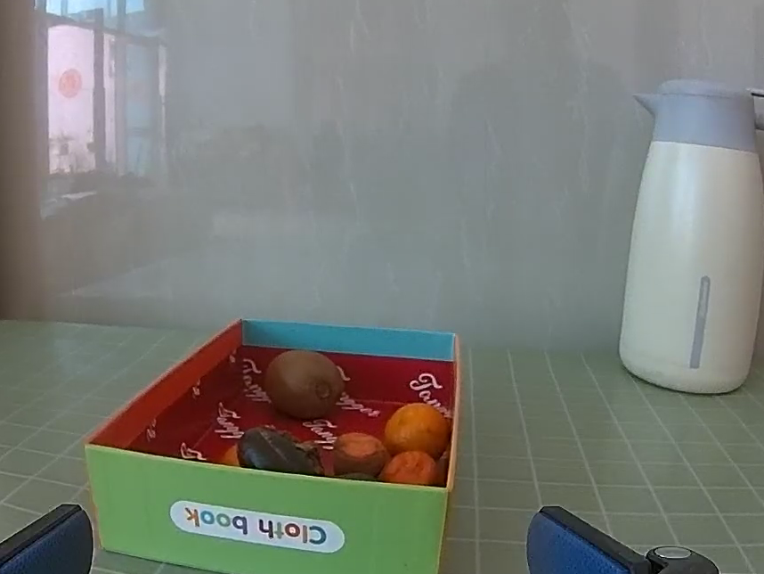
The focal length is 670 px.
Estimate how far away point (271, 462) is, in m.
0.291
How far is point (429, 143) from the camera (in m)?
0.616
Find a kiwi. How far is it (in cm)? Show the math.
Position in the image: (304, 384)
Endpoints: (264, 385), (344, 385)
Span in the image = 344 - 264 = 80 px
Actual span ≈ 5.5 cm
Distance = focal length · actual span / span in the image = 670 · 5.5 / 80 = 46.1 cm
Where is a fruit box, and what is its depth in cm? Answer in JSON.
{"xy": [166, 501], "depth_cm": 28.2}
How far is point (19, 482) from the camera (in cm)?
36.4
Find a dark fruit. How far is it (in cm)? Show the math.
Position in the image: (265, 449)
Endpoints: (237, 445), (314, 454)
Span in the image = √((314 - 237)² + (454 - 445)²) = 78 px
Actual span ≈ 3.5 cm
Distance = focal length · actual span / span in the image = 670 · 3.5 / 78 = 30.1 cm
